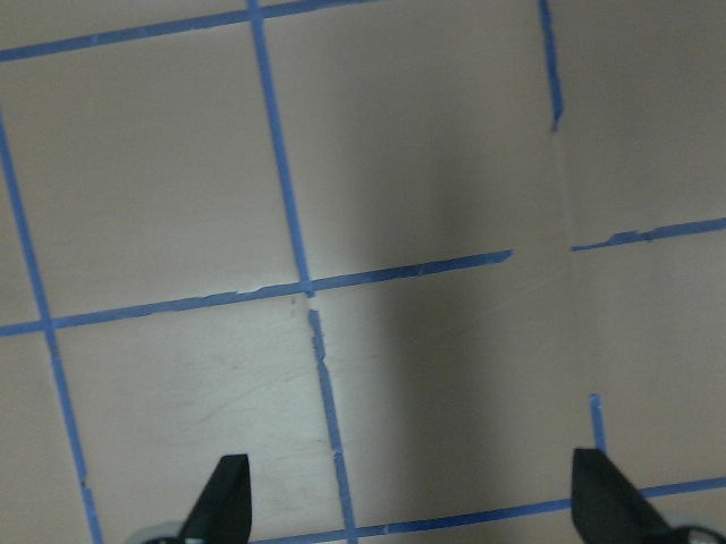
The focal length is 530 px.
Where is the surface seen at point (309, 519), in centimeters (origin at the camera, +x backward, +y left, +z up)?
(-49.6, 5.4, -23.2)

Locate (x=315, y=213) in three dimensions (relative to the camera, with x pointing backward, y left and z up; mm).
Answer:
(-466, 44, 54)

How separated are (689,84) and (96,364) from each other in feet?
1.906

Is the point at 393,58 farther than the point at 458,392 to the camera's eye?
No

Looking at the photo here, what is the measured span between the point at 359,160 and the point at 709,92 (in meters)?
0.309

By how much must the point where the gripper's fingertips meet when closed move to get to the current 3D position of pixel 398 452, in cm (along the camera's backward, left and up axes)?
(-32.8, -1.8, -10.8)

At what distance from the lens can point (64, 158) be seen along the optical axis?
18.17 inches

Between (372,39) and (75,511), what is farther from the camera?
(75,511)

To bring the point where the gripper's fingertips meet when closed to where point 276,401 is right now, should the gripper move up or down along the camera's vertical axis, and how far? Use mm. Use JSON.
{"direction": "down", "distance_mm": 60}

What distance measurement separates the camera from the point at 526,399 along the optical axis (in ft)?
1.581

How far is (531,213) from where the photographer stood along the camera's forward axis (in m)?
0.465

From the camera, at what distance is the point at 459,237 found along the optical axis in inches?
18.39

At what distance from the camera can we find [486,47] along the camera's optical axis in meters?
0.450

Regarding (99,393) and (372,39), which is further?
(99,393)

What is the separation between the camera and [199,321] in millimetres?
476

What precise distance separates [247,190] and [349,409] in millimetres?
219

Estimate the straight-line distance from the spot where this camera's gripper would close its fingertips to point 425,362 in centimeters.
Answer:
32.2

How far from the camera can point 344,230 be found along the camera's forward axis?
46.7 cm

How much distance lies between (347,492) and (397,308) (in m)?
0.180

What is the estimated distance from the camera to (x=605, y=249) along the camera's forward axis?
1.534 feet

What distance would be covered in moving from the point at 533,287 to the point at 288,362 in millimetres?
231

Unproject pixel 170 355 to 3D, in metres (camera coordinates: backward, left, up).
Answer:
(-0.480, 0.178, -0.074)

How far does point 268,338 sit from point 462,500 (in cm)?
23.6

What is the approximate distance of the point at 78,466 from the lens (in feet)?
1.613

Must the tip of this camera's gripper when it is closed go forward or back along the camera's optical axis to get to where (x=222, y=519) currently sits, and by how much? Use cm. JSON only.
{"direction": "back", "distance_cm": 4.0}
